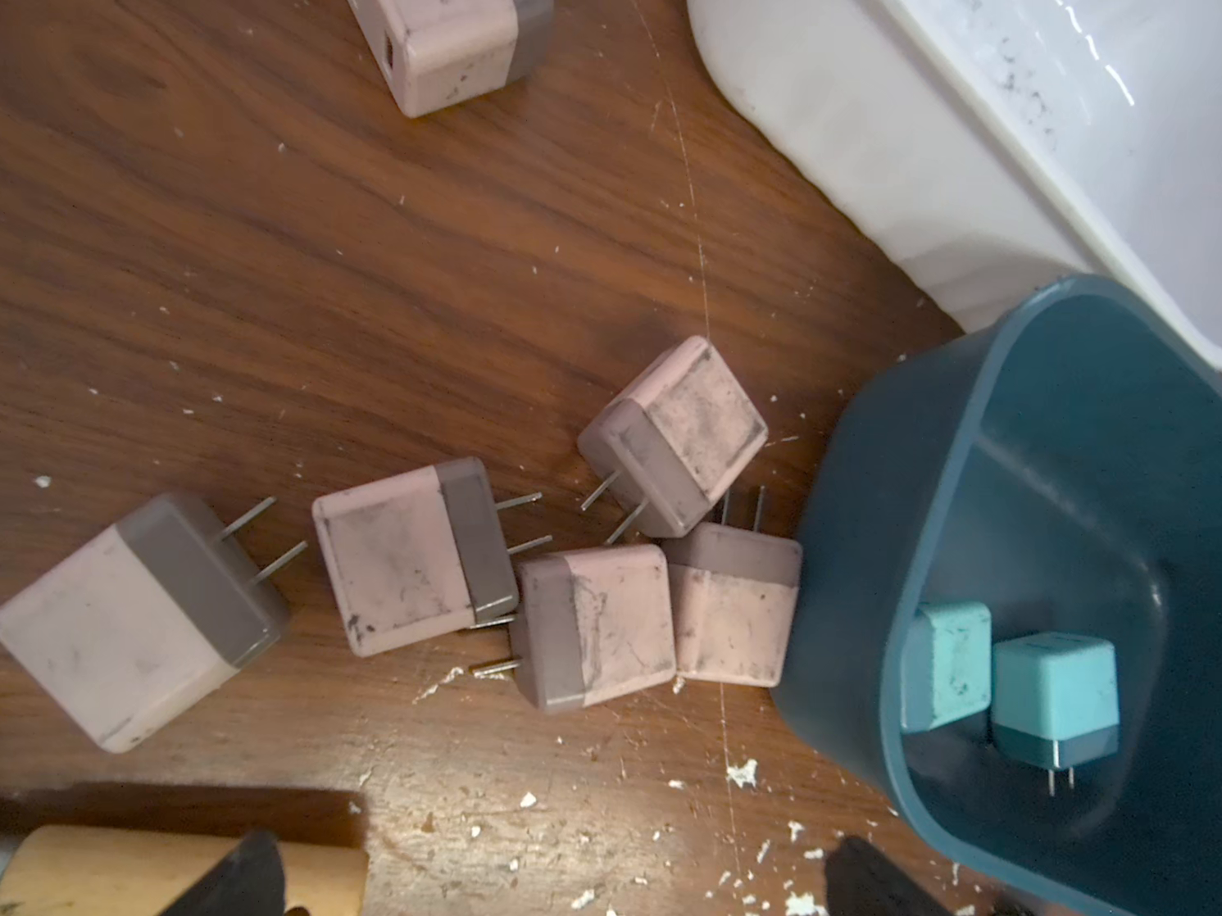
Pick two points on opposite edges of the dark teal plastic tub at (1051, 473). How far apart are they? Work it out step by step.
Actual size ≈ 15.9 cm
Edge pixels: (989, 874), (1193, 354)
Size in the image = √((1193 − 989)² + (874 − 354)²) = 559 px
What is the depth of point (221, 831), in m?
0.15
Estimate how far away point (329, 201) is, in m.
0.15
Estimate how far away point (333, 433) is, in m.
0.16
